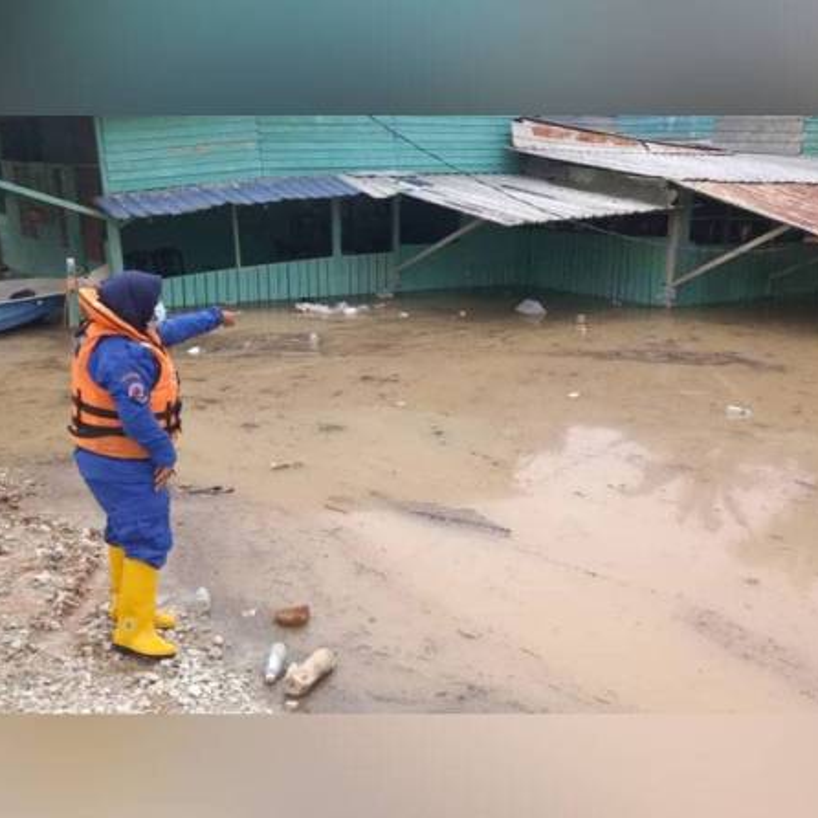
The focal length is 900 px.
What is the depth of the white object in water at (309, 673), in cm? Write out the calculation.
Endpoints: (283, 694), (332, 651)
Physical span ≈ 28.6 cm
Span in the image = √((332 - 283)² + (694 - 651)²) = 65 px
Depth = focal length × physical span / span in the image = 900 × 28.6 / 65 = 396.0 cm
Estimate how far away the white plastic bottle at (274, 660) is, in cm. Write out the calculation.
Endpoints: (280, 641), (271, 684)
Physical span ≈ 19.3 cm
Span in the image = √((280 - 271)² + (684 - 641)²) = 44 px
Depth = focal length × physical span / span in the image = 900 × 19.3 / 44 = 394.8 cm
